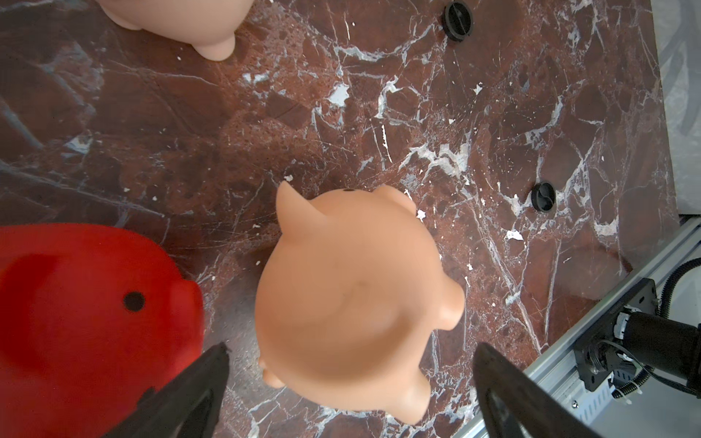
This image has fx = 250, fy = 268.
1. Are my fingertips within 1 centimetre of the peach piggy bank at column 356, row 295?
no
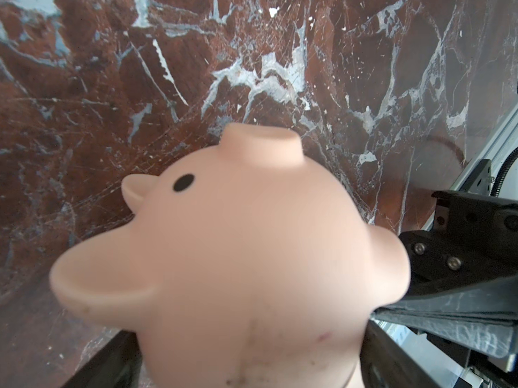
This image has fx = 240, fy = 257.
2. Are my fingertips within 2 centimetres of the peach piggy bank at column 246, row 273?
no
